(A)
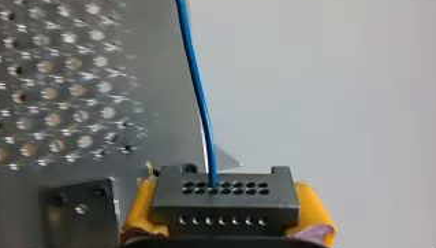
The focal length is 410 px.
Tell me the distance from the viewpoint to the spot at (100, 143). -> 32 centimeters.
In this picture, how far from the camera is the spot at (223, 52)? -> 34 centimeters.
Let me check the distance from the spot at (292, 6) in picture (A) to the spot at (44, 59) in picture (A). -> 20 centimeters.
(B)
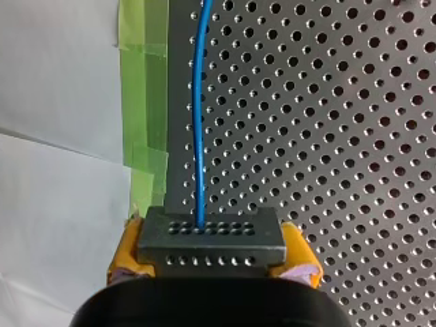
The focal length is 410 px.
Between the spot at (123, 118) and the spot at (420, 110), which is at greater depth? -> The spot at (123, 118).
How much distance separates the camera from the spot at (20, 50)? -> 44 centimeters.
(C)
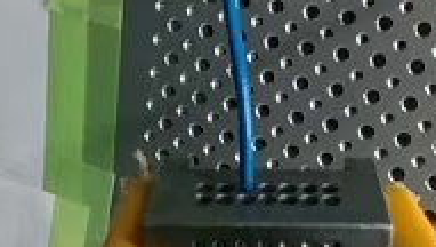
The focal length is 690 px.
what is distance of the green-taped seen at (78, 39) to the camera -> 43 centimeters.
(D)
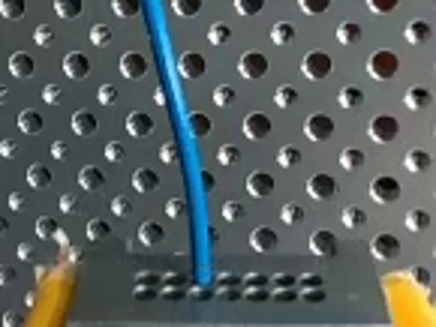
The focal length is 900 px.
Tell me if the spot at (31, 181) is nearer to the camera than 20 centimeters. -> No.
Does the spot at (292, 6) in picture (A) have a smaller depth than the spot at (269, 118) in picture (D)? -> No.
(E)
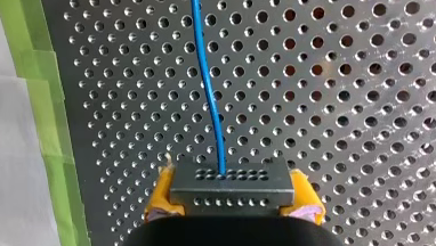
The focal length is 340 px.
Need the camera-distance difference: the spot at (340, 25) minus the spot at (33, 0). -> -7 centimeters.
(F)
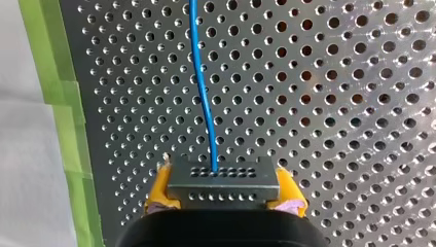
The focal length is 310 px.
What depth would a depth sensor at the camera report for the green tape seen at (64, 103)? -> 34 centimeters.
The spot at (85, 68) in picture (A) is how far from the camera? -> 32 centimeters.
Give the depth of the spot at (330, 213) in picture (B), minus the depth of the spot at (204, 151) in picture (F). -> 7 centimeters.
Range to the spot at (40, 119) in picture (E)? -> 36 centimeters.
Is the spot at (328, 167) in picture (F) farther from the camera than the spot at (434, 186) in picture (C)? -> No.
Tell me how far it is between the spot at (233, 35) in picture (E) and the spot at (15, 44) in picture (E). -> 21 centimeters.
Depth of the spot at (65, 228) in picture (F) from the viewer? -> 42 centimeters.
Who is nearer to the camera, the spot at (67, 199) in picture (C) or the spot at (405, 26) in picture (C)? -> The spot at (405, 26) in picture (C).
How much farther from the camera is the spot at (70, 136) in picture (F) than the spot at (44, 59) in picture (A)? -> 5 centimeters.
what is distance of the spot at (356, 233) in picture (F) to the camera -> 29 centimeters.
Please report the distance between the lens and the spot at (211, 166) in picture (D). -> 30 centimeters.
